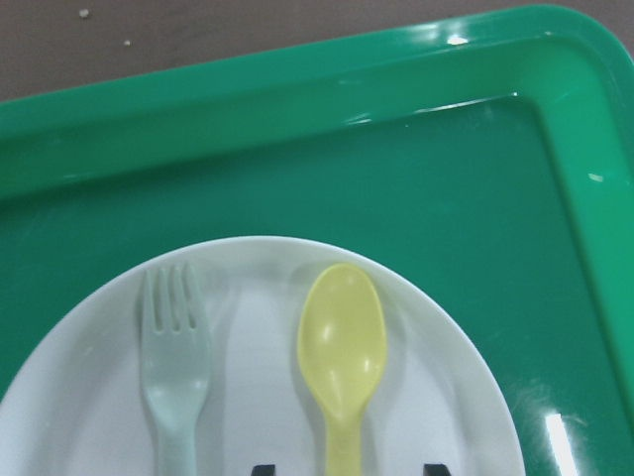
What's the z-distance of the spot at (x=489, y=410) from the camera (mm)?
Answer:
169 millimetres
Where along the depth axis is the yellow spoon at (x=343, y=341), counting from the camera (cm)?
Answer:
17.1 centimetres
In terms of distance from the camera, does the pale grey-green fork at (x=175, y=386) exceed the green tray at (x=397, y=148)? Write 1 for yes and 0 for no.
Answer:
0
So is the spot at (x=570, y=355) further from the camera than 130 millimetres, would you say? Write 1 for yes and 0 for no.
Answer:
1
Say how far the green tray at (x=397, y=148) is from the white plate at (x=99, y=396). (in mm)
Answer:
155 millimetres
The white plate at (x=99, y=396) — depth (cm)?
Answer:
17.1 centimetres
